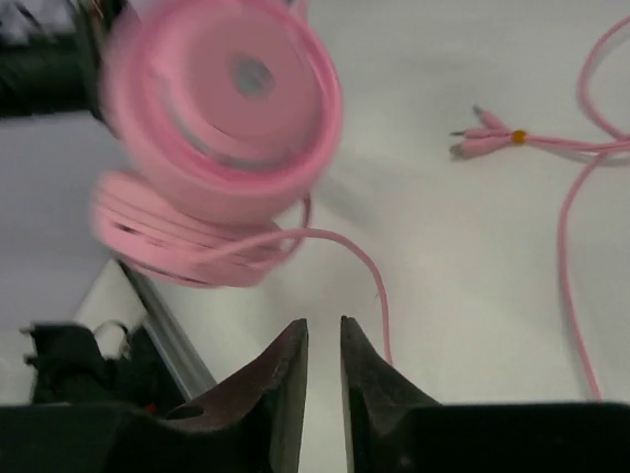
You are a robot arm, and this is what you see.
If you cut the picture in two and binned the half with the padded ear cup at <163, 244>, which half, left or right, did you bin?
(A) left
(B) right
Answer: (A) left
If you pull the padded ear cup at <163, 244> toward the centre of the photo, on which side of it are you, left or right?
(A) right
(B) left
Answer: (A) right
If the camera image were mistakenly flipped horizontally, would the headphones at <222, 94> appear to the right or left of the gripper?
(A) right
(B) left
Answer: (A) right
